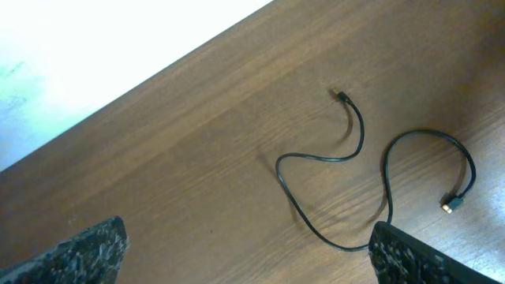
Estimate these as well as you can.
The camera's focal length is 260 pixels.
the small plug located at (x=454, y=203) lateral side	right
